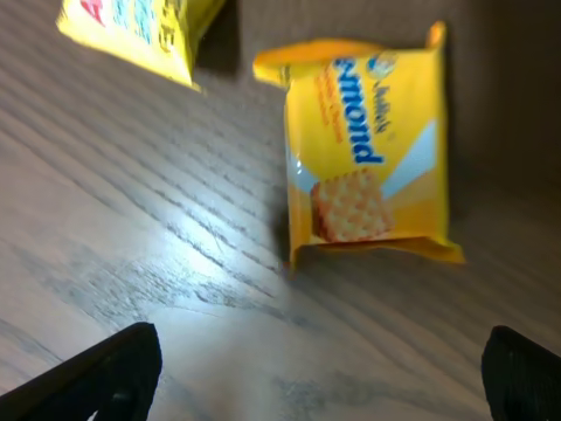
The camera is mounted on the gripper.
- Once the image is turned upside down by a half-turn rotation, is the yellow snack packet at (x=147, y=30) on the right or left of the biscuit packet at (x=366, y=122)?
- right
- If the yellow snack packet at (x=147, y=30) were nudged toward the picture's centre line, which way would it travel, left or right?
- right
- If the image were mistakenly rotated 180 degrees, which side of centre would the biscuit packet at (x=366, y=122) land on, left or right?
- left
